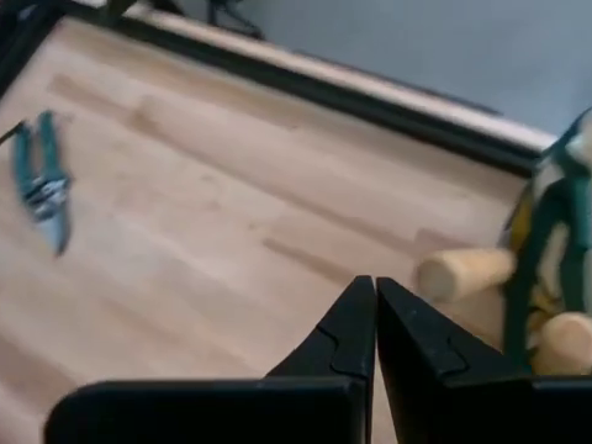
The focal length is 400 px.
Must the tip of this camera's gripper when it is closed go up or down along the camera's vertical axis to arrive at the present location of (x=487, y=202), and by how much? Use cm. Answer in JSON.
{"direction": "up", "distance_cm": 3.4}

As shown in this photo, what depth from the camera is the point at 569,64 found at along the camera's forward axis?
45.89 inches

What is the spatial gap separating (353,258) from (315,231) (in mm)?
42

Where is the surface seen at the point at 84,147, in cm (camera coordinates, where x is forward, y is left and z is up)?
(45.9, 22.7, 8.1)

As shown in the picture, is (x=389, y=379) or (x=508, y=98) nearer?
(x=389, y=379)

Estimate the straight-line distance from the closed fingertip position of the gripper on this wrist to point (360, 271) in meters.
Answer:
0.218

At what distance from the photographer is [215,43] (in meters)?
0.426

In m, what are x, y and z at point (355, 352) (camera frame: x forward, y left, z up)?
(0.064, -0.010, -0.021)

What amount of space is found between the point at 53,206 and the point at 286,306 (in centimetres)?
27.4

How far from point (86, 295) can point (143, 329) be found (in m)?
0.074

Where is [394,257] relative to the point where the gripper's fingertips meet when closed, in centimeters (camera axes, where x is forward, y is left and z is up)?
(21.0, -5.6, -1.0)

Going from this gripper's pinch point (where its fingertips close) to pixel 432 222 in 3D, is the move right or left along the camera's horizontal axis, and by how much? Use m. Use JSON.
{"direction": "right", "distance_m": 0.088}

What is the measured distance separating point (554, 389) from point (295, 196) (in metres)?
0.332

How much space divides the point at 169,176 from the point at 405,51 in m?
1.216

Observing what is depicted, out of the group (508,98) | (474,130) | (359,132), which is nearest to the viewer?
(474,130)

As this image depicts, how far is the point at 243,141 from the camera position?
397mm

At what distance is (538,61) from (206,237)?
1306mm

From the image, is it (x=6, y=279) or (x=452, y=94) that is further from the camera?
(x=452, y=94)

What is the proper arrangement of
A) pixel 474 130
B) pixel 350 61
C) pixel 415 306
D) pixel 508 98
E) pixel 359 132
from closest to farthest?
1. pixel 415 306
2. pixel 474 130
3. pixel 359 132
4. pixel 508 98
5. pixel 350 61

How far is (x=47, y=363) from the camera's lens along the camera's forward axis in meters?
0.391

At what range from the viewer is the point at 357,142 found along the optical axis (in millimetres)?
357

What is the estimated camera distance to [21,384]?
1.288 feet

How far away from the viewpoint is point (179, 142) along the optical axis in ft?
1.380

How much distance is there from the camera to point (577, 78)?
1.143 meters

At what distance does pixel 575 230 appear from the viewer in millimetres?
156

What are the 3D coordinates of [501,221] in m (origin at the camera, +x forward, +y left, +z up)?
(0.297, -0.161, 0.000)

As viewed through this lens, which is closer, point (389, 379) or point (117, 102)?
point (389, 379)
